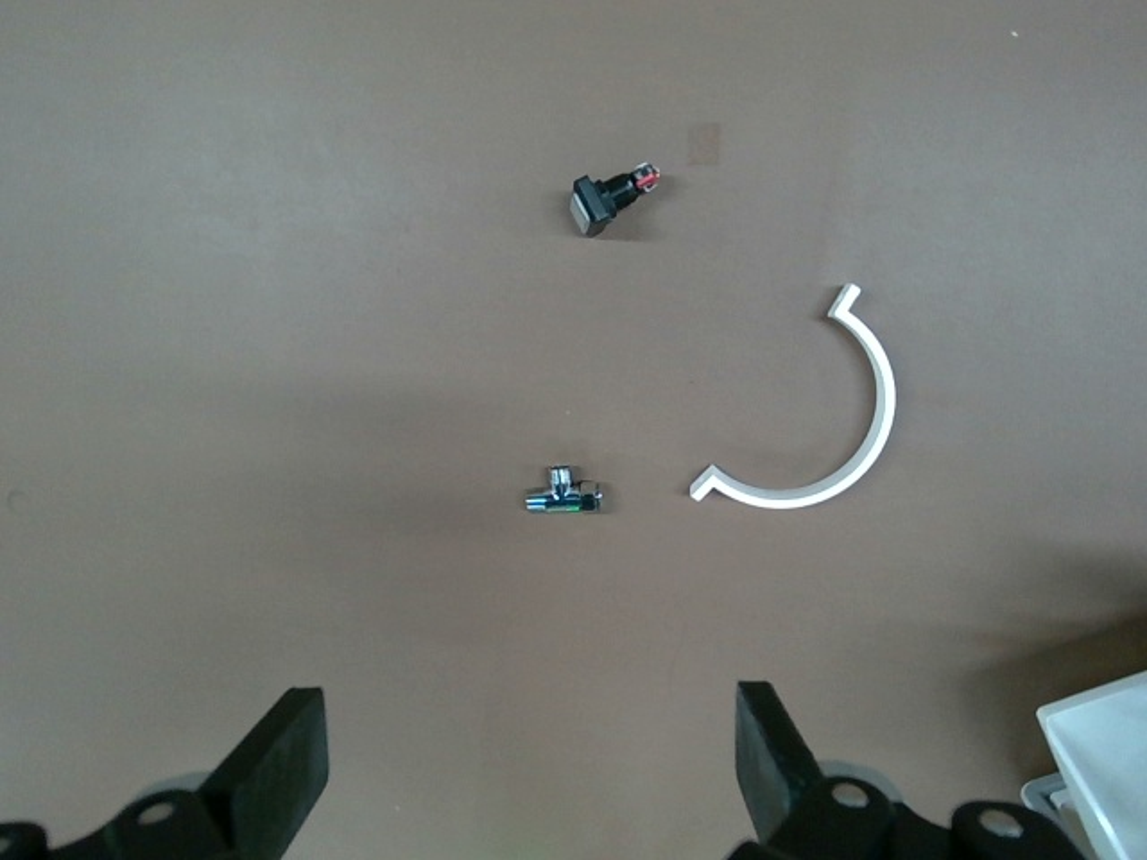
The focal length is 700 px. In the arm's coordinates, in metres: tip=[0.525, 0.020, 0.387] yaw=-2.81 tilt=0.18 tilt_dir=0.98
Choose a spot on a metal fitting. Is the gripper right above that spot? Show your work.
Metal fitting: at (567, 493)
Where the gripper would land: (638, 418)
Gap right in the image ~ -0.055 m
Gap up in the image ~ -0.058 m
Image right, in the arm's axes = (cos(yaw), sin(yaw)) = (cos(-2.81), sin(-2.81)) = (-0.946, -0.326)
Image up, in the arm's axes = (-sin(yaw), cos(yaw)) = (0.326, -0.946)
Move = gap right * image right + gap up * image up = -0.055 * (-0.946, -0.326) + (-0.058) * (0.326, -0.946) = (0.033, 0.073) m
Target = tip + move = (0.525, 0.020) + (0.033, 0.073) = (0.558, 0.093) m
Length of the move = sqrt(0.033**2 + 0.073**2) = 0.080 m
Lined up (within 0.02 m)? 0.080 >= 0.02, so no
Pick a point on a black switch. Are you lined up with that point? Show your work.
Black switch: at (599, 196)
Where the gripper would land: (638, 418)
Gap right in the image ~ -0.024 m
Gap up in the image ~ 0.162 m
Image right, in the arm's axes = (cos(yaw), sin(yaw)) = (cos(-2.81), sin(-2.81)) = (-0.946, -0.326)
Image up, in the arm's axes = (-sin(yaw), cos(yaw)) = (0.326, -0.946)
Move = gap right * image right + gap up * image up = -0.024 * (-0.946, -0.326) + 0.162 * (0.326, -0.946) = (0.076, -0.145) m
Target = tip + move = (0.525, 0.020) + (0.076, -0.145) = (0.601, -0.125) m
Length of the move = sqrt(0.076**2 + (-0.145)**2) = 0.164 m
Lined up (within 0.02 m)? 0.164 >= 0.02, so no
